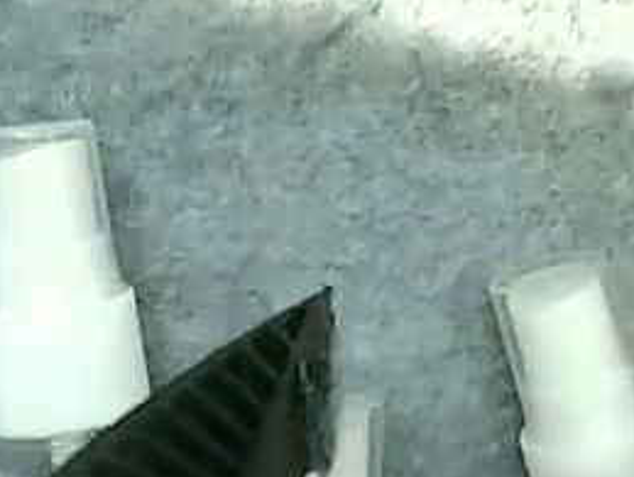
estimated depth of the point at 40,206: 0.147 meters
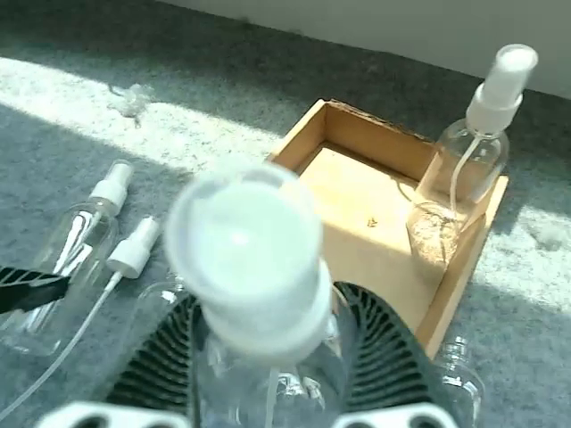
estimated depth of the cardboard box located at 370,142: 0.329 meters
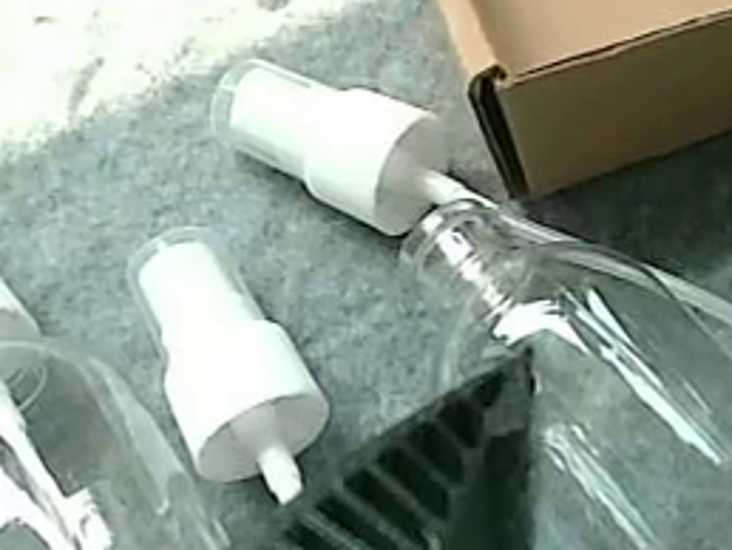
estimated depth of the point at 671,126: 0.217 meters
